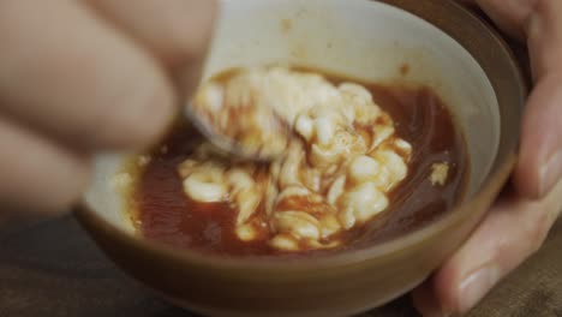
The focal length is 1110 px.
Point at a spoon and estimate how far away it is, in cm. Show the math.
Location: (229, 141)
Edge pixels: (185, 115), (274, 159)
Apparent size = √((274 - 185)² + (159 - 115)²) = 99 px
Actual size ≈ 3.0 cm
Distance = focal length · actual size / apparent size = 1110 · 3.0 / 99 = 33.6 cm
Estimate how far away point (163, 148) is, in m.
0.351
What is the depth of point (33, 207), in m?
0.233
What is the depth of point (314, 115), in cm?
34.0
